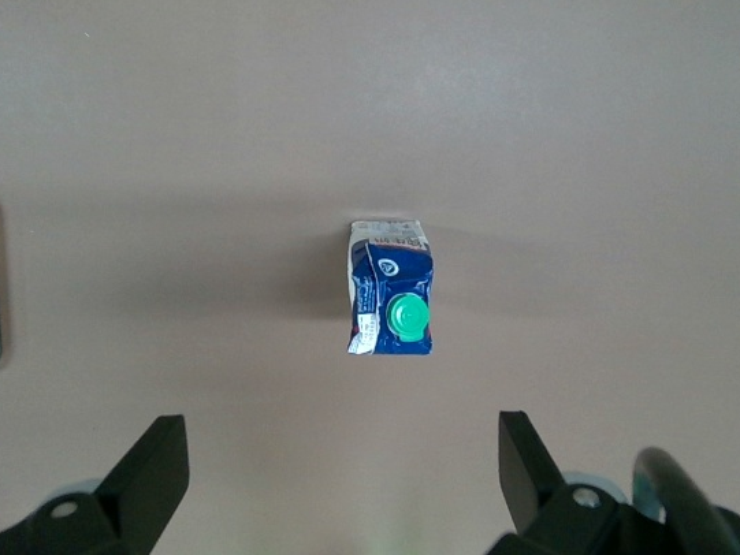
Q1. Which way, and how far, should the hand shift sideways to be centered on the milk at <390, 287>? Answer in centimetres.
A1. 2.3 centimetres right

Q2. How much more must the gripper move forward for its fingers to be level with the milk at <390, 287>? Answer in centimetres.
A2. around 24.2 centimetres

